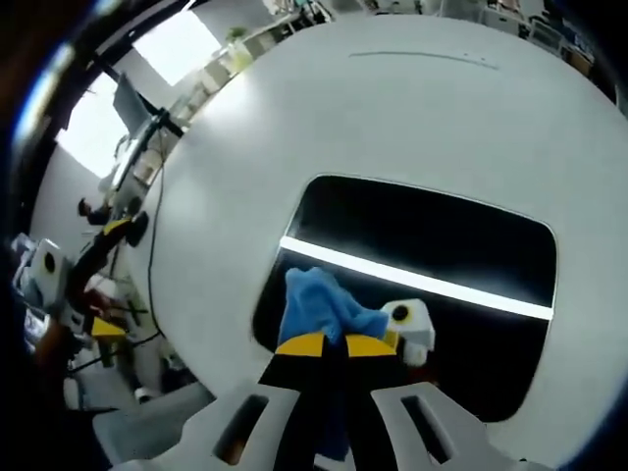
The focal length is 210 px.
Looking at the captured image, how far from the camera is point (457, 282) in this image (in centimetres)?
11.7

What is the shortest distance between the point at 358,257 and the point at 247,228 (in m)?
0.121

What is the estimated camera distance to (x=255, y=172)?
9.17 inches

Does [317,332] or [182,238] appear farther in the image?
[182,238]

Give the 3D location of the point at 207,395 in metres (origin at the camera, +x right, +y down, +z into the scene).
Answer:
(-0.126, 0.166, 0.148)

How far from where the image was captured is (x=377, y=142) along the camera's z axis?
185 mm

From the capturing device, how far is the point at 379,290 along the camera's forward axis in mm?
135

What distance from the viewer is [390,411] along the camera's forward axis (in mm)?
46

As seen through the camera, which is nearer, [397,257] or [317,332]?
[317,332]

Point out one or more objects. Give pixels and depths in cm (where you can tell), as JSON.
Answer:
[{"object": "blue cleaning cloth", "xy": [324, 306], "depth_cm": 11.3}, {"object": "white table", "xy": [442, 108], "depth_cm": 17.4}, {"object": "mirror", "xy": [461, 245]}]

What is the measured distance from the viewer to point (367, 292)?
137 millimetres

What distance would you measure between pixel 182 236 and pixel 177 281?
0.219 ft

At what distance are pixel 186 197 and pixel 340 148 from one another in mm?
262

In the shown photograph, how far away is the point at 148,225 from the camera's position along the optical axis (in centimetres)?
33.3

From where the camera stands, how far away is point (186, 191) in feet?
0.961

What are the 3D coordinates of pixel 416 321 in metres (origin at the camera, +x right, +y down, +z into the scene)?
(0.057, 0.050, 0.114)

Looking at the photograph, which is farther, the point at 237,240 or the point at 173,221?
the point at 173,221

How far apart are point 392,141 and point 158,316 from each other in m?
0.383
